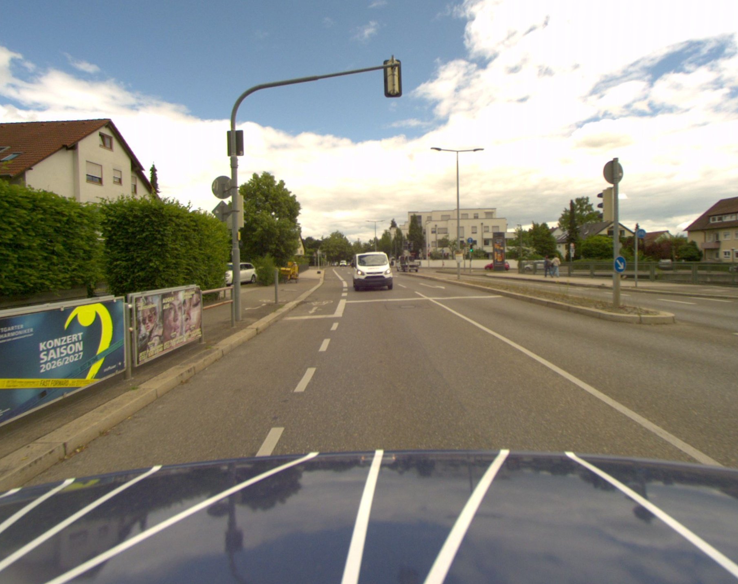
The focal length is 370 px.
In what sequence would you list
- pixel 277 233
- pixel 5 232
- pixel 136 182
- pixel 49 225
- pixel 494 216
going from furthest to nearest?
pixel 494 216, pixel 136 182, pixel 277 233, pixel 49 225, pixel 5 232

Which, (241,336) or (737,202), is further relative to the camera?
(737,202)

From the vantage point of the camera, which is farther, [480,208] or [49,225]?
[480,208]

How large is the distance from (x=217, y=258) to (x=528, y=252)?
60.6 m

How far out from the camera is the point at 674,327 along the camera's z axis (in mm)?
7837

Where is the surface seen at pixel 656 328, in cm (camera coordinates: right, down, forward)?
(616, 77, 779)

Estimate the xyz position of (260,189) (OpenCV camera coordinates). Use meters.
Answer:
(-7.94, -7.55, 26.99)

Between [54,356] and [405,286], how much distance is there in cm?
1934

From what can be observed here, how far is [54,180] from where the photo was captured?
22676 mm

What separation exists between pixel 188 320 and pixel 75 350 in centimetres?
235

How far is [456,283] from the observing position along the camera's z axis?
21270 mm

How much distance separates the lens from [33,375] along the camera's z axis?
11.7ft

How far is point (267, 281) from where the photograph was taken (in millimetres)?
22189

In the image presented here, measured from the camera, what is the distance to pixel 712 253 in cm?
5551

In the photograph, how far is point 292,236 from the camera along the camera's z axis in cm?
2964

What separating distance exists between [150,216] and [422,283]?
59.9 ft

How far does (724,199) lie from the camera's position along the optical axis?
189 ft

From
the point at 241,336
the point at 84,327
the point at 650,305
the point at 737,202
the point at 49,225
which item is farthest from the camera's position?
the point at 737,202

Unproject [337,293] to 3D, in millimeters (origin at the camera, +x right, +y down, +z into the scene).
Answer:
(-1561, 51, 19083)

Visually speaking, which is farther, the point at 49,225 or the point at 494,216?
the point at 494,216

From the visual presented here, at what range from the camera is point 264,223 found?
2564 cm

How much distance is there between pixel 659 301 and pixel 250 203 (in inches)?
1024

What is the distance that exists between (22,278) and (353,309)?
8456mm
